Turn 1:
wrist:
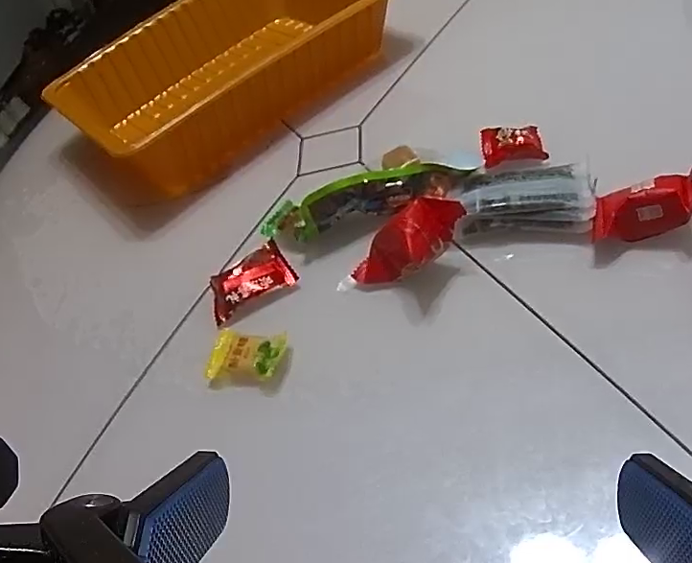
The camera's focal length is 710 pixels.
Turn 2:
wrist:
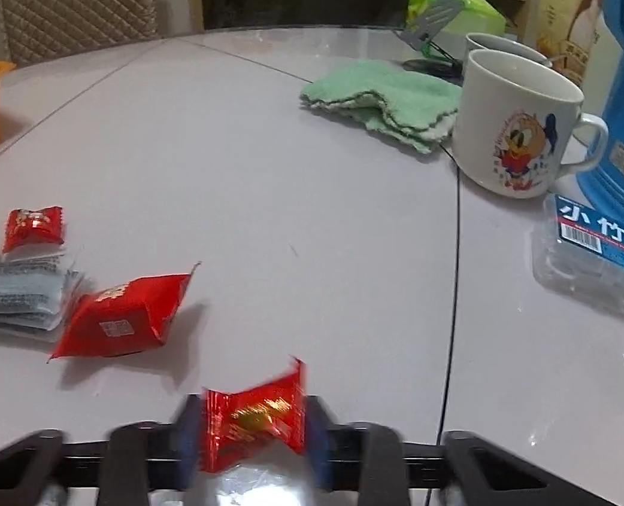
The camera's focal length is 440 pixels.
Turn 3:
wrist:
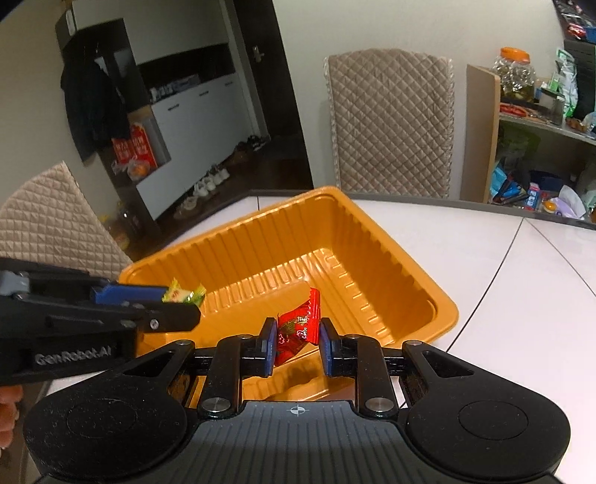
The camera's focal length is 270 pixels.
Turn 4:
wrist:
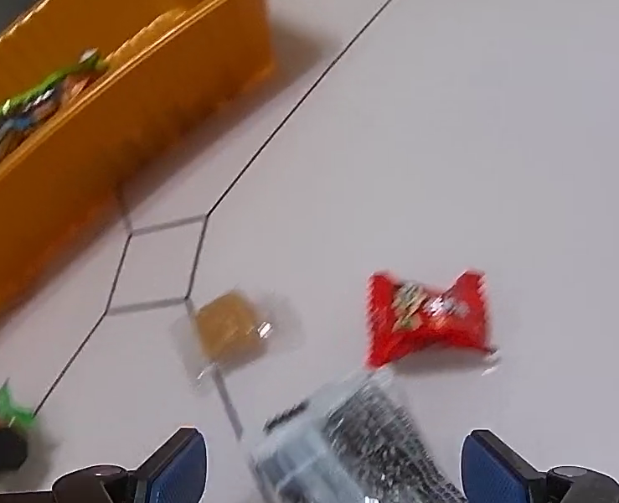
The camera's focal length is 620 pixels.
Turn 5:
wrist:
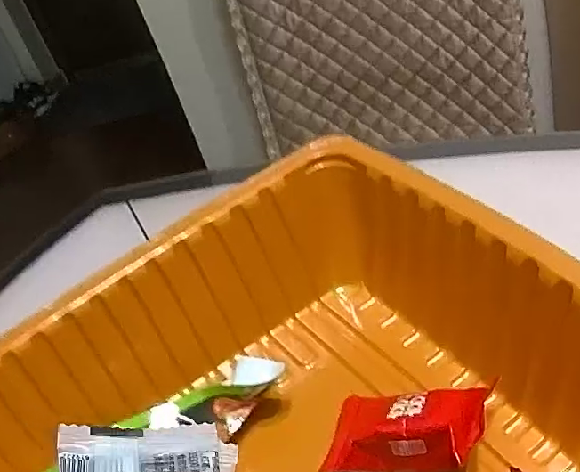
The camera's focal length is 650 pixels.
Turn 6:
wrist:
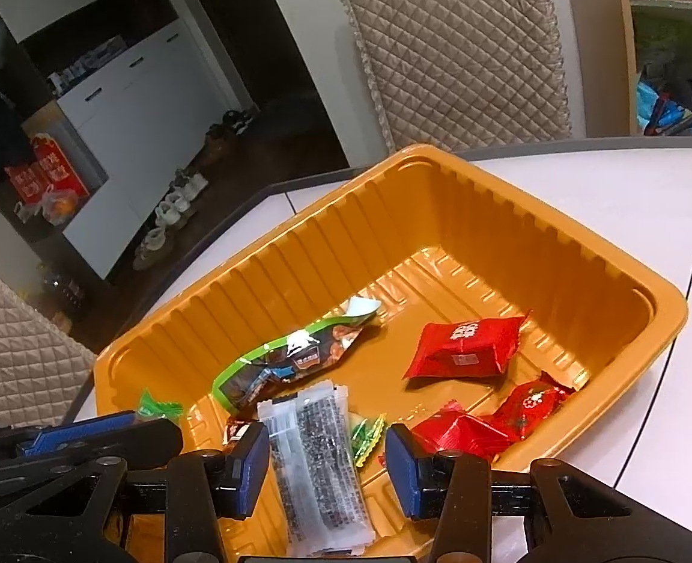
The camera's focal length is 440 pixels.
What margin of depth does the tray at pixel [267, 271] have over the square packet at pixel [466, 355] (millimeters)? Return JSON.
{"answer_mm": 65}
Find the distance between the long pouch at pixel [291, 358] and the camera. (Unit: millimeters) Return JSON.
{"answer_mm": 262}
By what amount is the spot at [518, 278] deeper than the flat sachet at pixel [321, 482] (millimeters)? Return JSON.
{"answer_mm": 54}
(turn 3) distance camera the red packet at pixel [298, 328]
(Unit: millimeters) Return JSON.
{"answer_mm": 132}
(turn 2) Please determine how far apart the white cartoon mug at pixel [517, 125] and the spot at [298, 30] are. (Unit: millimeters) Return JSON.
{"answer_mm": 421}
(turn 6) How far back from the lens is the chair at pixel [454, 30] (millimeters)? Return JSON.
{"answer_mm": 811}
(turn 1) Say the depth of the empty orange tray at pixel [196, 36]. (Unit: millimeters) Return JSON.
{"answer_mm": 655}
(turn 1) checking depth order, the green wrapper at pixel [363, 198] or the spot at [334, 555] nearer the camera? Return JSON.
{"answer": "spot at [334, 555]"}
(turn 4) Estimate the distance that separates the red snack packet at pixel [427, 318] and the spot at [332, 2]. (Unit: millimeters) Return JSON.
{"answer_mm": 248}
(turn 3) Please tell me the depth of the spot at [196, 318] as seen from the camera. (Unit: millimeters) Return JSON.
{"answer_mm": 160}
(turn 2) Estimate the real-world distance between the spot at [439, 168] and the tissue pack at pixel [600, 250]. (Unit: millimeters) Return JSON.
{"answer_mm": 137}
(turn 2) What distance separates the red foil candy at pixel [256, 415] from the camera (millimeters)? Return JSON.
{"answer_mm": 150}
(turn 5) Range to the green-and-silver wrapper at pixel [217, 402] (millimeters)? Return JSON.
{"answer_mm": 265}
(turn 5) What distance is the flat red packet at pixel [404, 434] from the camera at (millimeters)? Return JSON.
{"answer_mm": 229}
